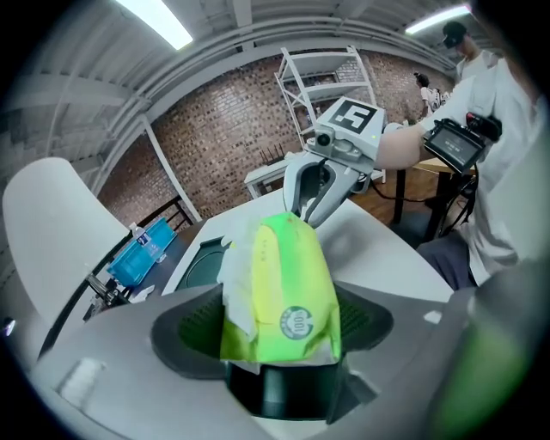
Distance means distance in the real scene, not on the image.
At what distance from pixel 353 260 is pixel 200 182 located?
7.953 feet

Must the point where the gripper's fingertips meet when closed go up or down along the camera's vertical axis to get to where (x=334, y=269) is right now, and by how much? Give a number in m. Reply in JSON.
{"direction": "down", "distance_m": 0.026}

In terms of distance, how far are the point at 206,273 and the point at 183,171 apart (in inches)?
96.53

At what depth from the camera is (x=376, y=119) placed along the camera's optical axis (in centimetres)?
10.8

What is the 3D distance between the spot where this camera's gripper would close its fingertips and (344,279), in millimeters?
113

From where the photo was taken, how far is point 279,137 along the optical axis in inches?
70.03

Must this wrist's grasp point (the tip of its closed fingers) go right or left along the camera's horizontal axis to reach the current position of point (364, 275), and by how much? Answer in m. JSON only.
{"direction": "right", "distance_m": 0.120}

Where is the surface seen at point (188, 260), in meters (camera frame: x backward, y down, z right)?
(-0.389, 0.146, -0.302)

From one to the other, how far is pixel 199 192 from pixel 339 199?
8.061 feet

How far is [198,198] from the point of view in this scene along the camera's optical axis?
214.5cm

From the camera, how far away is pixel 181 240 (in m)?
0.597

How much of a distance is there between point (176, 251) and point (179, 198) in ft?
6.881

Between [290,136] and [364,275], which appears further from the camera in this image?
[290,136]

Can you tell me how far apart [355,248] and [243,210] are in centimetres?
45.3

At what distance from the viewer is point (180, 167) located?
1.859 m

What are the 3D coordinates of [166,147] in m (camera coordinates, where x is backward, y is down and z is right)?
(-1.667, -1.242, -1.886)

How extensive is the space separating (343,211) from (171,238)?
2.872 feet

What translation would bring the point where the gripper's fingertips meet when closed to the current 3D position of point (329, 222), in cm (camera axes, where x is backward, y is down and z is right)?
(-16.9, -4.6, 11.4)

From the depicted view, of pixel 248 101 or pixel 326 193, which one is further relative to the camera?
pixel 248 101

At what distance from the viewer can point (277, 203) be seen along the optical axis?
48.0 cm

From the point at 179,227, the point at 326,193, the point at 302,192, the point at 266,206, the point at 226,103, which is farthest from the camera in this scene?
the point at 179,227

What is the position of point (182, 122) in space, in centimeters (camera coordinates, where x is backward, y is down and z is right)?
(-152.3, -155.9, -149.5)

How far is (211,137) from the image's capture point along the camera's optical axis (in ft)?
5.591

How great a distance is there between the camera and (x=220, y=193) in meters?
2.137

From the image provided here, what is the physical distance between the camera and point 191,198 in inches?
83.79

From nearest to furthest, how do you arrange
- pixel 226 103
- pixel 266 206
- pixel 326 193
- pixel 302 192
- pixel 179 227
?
pixel 326 193 → pixel 302 192 → pixel 266 206 → pixel 226 103 → pixel 179 227

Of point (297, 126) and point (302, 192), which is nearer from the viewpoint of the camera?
point (302, 192)
